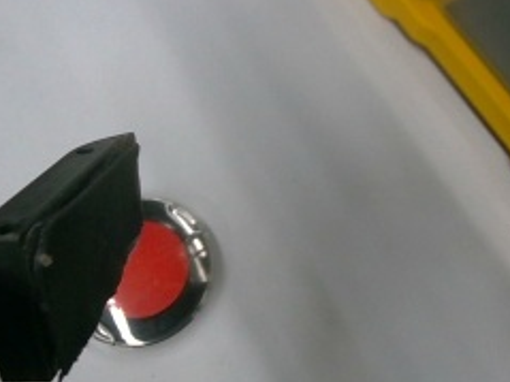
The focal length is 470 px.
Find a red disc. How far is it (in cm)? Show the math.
Pixel: (156, 272)
Edge pixels: (136, 318), (174, 232)
Size in pixels = √((174 − 136)² + (318 − 232)²) = 94 px
Physical size ≈ 3.8 cm
Depth = focal length × physical size ÷ size in pixels = 470 × 3.8 ÷ 94 = 19.0 cm
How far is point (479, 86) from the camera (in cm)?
24.3
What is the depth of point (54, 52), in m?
0.24
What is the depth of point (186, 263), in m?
0.20
